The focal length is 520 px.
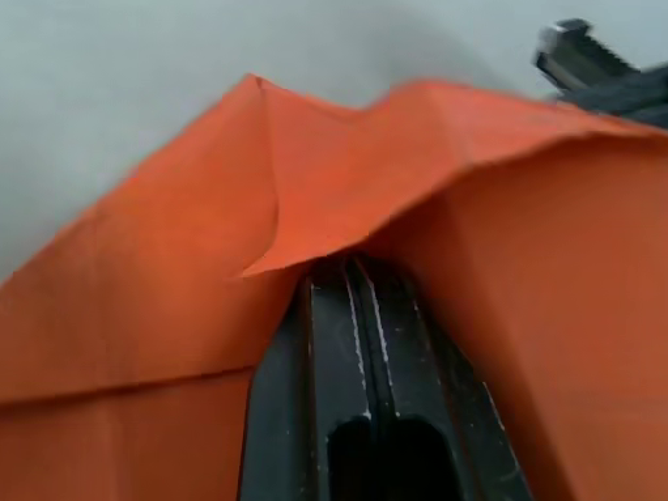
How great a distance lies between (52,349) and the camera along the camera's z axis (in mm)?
79

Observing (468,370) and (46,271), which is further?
(46,271)

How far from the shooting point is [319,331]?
0.215 feet

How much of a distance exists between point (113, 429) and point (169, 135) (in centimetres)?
6.0

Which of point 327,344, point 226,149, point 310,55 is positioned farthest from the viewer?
point 310,55

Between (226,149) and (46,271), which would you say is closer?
(46,271)

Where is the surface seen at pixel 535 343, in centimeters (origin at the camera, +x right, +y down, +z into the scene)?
(2.8, 1.3, 7.3)

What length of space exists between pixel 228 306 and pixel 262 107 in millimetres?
54

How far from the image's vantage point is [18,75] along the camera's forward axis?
100mm

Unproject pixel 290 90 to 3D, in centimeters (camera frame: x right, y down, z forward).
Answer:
(-1.1, -3.9, 12.3)

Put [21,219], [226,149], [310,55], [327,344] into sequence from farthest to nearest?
[310,55]
[226,149]
[21,219]
[327,344]

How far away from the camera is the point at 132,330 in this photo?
3.34 inches

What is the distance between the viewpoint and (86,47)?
11.1cm

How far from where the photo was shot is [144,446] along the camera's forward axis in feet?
0.252

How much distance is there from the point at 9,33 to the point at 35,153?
33 mm

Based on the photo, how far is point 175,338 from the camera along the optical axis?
8.6 centimetres

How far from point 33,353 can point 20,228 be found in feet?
0.071

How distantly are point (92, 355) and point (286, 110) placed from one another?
0.073m

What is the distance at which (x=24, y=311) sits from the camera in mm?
81

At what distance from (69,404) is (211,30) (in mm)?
96

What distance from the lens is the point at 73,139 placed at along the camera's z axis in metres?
0.098

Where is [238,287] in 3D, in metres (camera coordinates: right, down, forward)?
(-0.017, 0.006, 0.092)

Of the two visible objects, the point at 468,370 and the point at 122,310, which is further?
the point at 122,310
